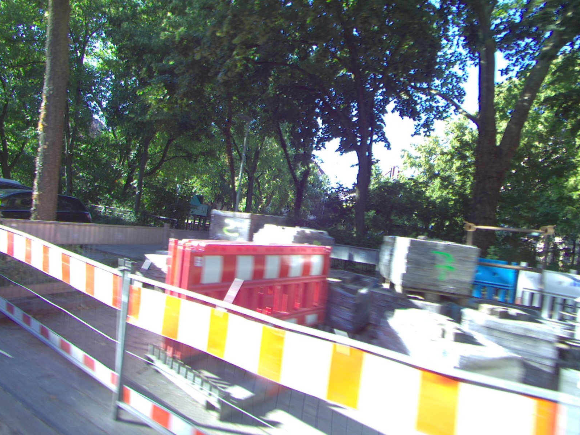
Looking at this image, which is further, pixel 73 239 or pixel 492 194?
pixel 492 194

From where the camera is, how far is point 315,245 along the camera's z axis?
571cm

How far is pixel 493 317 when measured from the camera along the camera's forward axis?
3866mm

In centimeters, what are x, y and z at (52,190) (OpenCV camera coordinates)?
(-353, -39, 540)

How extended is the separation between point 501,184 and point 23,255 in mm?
11890

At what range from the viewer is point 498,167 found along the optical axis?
35.5 ft

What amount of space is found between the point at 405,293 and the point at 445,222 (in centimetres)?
1081

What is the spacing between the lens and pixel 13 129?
80.7ft

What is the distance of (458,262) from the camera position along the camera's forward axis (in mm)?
4145

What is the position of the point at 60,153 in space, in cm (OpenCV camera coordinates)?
(-347, -93, 549)

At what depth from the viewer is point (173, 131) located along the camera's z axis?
15776 mm

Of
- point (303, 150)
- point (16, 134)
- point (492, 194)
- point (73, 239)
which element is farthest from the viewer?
point (16, 134)

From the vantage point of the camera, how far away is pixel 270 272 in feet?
12.8

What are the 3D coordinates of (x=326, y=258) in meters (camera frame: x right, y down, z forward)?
(0.48, 0.52, 4.68)

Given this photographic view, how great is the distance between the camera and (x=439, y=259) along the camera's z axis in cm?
415

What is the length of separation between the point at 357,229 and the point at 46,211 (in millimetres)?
8676

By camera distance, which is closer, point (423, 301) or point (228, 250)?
point (423, 301)

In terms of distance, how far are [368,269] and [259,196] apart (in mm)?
52450

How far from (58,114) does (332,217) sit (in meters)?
10.5

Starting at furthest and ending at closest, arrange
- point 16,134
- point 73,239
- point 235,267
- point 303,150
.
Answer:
point 16,134, point 303,150, point 73,239, point 235,267

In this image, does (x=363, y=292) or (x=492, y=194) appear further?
(x=492, y=194)

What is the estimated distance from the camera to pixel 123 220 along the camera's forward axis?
56.0 feet

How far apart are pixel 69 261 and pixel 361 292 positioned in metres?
4.43
